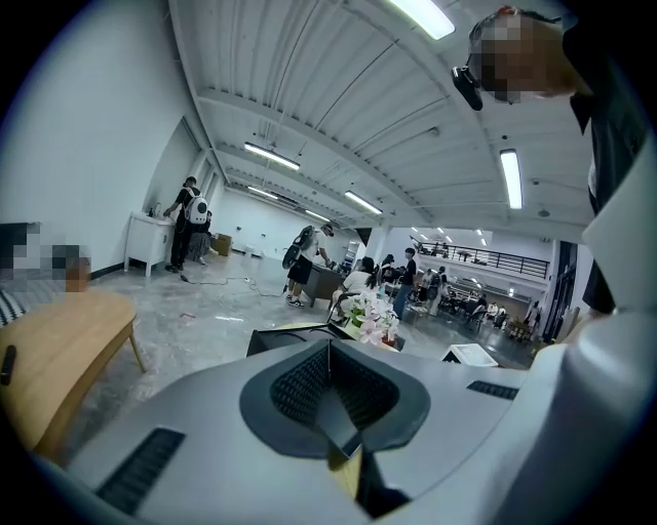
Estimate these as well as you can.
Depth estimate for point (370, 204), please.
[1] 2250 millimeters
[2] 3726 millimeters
[2]
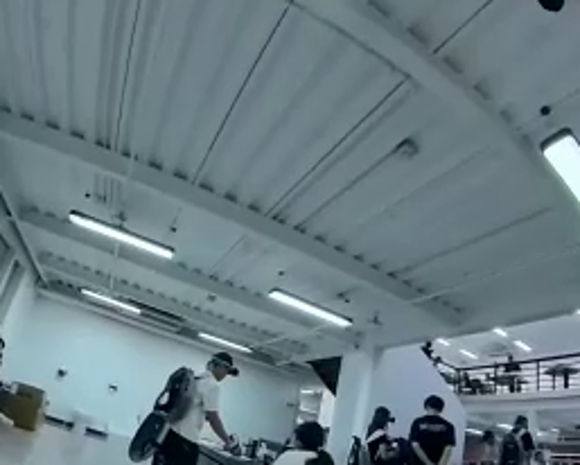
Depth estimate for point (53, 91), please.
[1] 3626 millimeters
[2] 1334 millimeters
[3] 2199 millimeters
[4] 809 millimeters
[3]
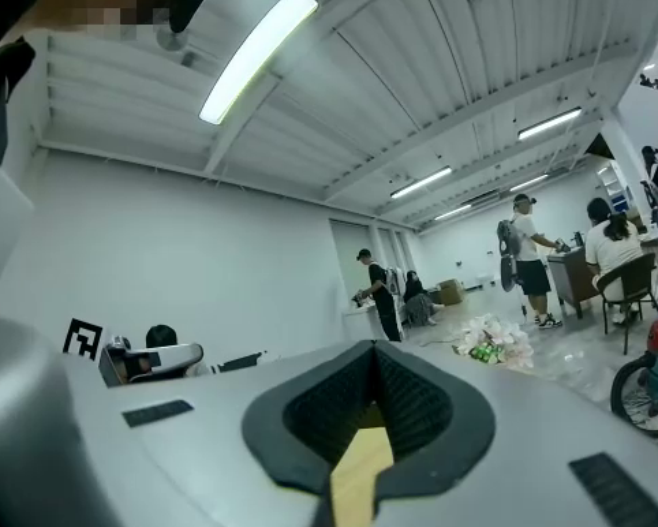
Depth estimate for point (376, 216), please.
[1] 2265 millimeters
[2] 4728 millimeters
[2]
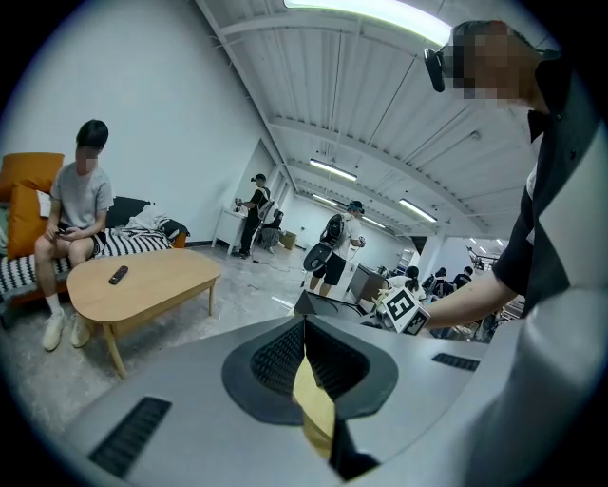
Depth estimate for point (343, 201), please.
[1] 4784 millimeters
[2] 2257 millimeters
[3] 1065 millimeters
[1]
